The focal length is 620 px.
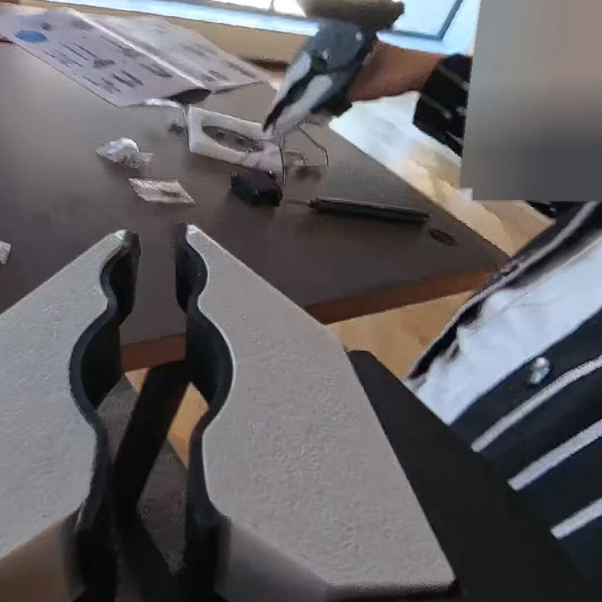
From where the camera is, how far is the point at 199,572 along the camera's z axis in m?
0.078

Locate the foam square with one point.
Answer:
(222, 129)

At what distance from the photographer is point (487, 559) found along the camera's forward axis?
7.3 centimetres

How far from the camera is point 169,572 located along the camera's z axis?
1.404 metres

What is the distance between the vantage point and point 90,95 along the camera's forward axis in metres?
0.743

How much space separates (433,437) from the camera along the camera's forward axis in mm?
87
